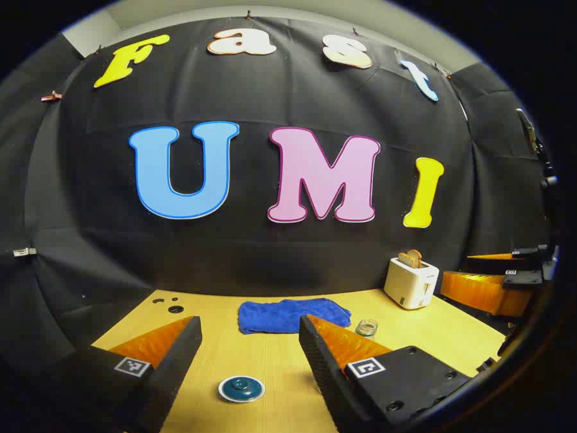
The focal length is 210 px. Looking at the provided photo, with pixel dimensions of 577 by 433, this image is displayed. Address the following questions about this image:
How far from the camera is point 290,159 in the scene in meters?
0.558

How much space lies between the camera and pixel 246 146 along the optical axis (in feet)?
1.760

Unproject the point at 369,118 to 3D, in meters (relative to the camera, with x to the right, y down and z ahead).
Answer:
(0.290, -0.369, 0.587)

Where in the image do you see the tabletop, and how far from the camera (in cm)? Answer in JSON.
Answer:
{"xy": [278, 368], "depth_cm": 33.2}

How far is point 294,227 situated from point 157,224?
0.419 meters

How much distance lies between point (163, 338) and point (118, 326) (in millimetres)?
551

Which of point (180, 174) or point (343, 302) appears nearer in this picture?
point (180, 174)

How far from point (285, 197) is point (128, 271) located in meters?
0.627

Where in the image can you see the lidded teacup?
(241, 389)

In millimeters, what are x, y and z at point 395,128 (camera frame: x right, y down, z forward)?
(398, -351, 603)

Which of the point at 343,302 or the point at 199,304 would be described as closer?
the point at 199,304

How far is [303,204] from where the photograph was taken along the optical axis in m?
0.599

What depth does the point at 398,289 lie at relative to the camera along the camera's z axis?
62.7 cm

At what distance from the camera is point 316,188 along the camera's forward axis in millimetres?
591

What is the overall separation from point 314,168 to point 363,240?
12.41 inches

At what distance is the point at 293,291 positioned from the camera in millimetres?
681

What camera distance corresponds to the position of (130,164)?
1.535 ft

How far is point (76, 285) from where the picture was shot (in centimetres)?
40.3
